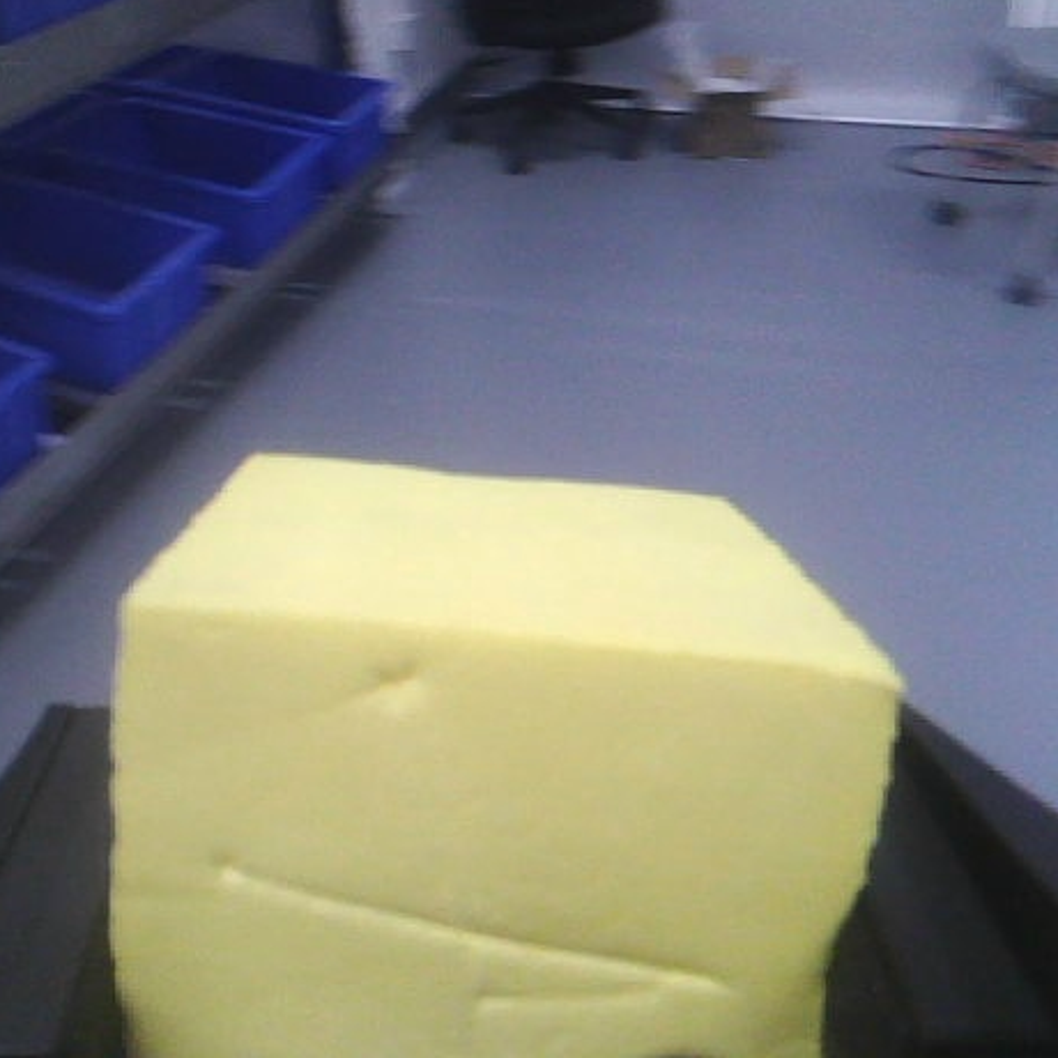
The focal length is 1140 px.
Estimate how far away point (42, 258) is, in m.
2.160
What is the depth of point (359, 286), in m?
2.711
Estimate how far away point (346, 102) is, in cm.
274.1
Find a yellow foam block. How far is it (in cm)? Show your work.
Pixel: (500, 769)
Edges: (116, 756), (888, 756)
Apparent span = 888 - 116 = 772 px
Real span ≈ 5.6 cm
Distance from the camera = focal length * real span / apparent span = 1140 * 5.6 / 772 = 8.3 cm
